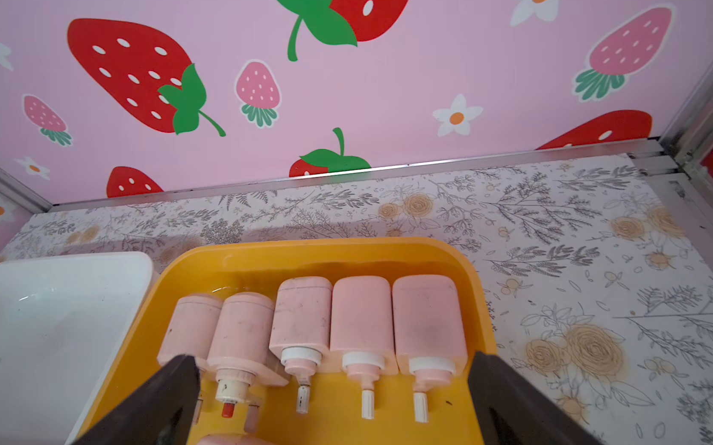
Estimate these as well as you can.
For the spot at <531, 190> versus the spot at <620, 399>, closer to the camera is the spot at <620, 399>.
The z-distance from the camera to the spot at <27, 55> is fifteen inches.
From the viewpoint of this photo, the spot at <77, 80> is sixteen inches away.
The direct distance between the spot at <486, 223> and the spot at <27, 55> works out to twenty-seven inches.
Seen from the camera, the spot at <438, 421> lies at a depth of ten inches.
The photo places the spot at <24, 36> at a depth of fourteen inches.
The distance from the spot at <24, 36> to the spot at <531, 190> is twenty-eight inches.
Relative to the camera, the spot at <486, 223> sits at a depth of fifteen inches.
